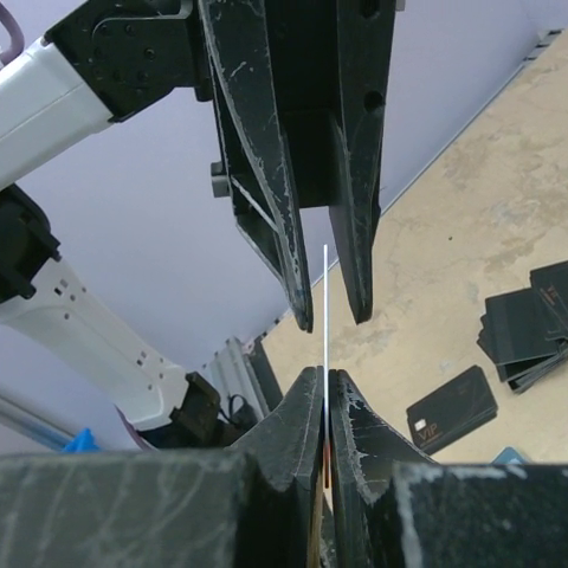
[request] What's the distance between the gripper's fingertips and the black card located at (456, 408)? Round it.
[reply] 14 inches.
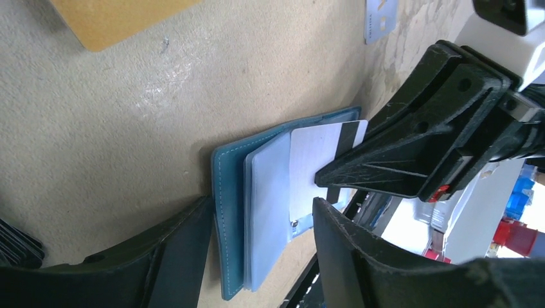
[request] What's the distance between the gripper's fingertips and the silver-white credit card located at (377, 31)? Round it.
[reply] 7 inches.
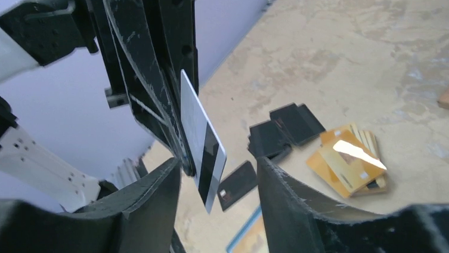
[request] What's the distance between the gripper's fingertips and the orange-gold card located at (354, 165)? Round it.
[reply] 11 inches.
